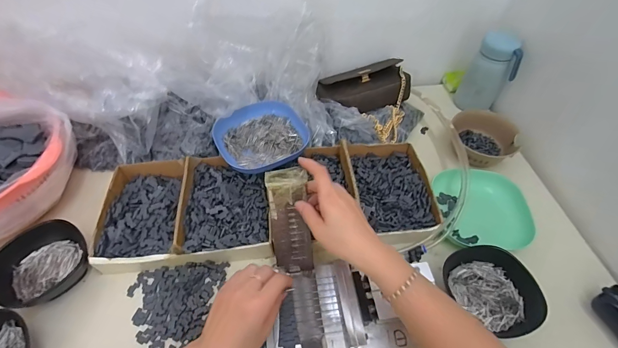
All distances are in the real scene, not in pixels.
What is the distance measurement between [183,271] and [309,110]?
32.7 centimetres

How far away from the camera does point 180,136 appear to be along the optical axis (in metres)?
0.528

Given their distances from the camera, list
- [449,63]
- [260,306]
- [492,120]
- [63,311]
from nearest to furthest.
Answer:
[260,306] → [63,311] → [492,120] → [449,63]

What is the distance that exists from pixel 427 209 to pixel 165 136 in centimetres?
44.0

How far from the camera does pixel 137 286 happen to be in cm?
43.0

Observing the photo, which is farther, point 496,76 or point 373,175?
point 496,76

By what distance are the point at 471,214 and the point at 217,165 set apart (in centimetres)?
41.0

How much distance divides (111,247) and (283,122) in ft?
1.026

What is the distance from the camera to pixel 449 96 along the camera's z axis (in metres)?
0.677

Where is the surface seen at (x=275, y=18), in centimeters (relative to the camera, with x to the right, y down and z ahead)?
(-6.0, -27.9, 56.8)

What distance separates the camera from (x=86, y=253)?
1.349 ft

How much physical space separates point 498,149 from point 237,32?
0.508 metres

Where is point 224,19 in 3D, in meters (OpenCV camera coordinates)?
(-0.145, -0.266, 0.546)

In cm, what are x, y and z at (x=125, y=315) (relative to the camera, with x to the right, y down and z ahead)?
(-23.4, 18.0, 40.4)

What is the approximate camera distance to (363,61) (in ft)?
2.143

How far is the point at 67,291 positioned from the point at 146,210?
139mm

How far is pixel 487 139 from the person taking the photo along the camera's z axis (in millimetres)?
582

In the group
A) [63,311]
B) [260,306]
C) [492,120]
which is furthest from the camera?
[492,120]

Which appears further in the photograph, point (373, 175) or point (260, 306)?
point (373, 175)

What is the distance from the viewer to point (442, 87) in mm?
696

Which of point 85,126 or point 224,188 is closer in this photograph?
point 224,188

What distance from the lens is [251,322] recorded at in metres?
0.325

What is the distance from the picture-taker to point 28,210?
1.423 feet
